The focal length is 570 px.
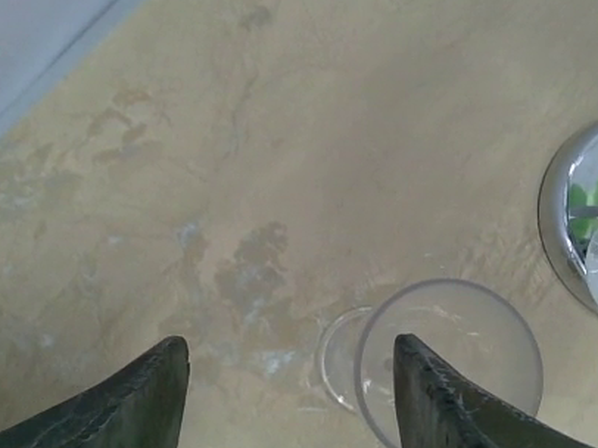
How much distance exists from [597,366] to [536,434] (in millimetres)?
325

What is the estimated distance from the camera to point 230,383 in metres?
0.360

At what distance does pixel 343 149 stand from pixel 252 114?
6.7cm

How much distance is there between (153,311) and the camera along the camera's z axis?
371 mm

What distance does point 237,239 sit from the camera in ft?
1.247

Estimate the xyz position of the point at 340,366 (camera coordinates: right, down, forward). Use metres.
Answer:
(0.027, 0.091, 0.361)

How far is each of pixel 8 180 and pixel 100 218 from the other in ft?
0.228

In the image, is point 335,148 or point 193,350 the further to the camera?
point 335,148

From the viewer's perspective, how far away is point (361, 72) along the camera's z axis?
405 mm

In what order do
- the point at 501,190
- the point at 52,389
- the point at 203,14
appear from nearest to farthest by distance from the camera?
the point at 52,389 → the point at 501,190 → the point at 203,14

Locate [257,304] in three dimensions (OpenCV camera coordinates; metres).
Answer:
(-0.027, 0.052, 0.371)

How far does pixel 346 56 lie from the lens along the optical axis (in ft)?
1.337

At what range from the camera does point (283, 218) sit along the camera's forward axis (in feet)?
1.255

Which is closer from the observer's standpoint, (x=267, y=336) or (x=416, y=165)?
(x=267, y=336)

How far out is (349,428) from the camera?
0.353 m

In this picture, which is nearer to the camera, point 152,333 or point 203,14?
point 152,333

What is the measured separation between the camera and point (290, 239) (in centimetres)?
37.9

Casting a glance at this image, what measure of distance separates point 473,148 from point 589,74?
0.103 m

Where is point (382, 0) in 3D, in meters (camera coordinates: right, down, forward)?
(0.060, -0.160, 0.417)

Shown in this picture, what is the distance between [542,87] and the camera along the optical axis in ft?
1.313

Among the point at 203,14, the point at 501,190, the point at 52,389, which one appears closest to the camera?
the point at 52,389

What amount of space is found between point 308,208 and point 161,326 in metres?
0.122
